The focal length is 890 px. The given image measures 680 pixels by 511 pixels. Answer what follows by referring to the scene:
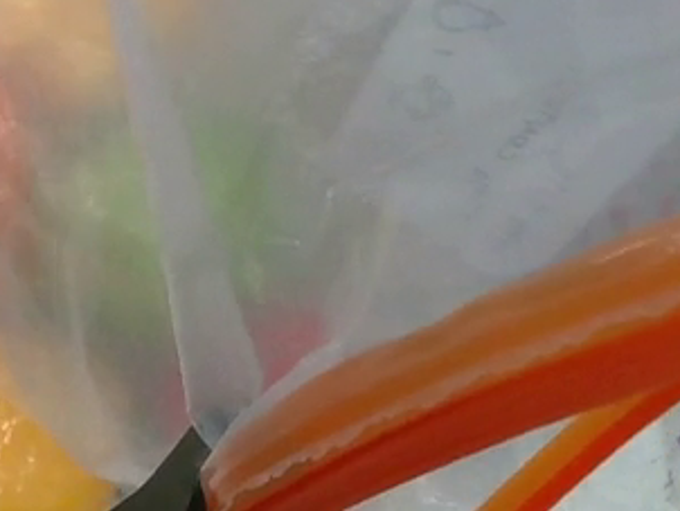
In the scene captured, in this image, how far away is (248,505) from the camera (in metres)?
0.096

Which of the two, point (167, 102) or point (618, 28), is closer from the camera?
point (167, 102)

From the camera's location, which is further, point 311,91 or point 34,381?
point 311,91

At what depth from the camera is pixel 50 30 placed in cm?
31.8

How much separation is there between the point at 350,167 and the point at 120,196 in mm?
88

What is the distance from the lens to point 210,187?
334 millimetres

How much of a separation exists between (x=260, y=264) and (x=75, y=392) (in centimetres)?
8.7

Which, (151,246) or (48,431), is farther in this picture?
(151,246)

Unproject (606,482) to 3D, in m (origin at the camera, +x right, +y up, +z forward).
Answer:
(0.121, -0.104, 0.404)

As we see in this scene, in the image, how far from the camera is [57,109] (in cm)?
31.7

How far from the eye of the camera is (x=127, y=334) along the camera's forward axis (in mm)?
307

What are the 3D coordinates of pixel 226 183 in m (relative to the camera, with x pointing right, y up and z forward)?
(-0.043, 0.027, 0.336)

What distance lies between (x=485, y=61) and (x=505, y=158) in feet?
0.128

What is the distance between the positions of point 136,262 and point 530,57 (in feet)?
0.571

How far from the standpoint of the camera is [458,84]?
0.355 m

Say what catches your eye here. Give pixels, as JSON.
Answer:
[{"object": "red-orange zipper", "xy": [611, 316]}]

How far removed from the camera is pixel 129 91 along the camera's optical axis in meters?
0.327

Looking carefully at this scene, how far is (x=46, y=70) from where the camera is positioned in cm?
31.7
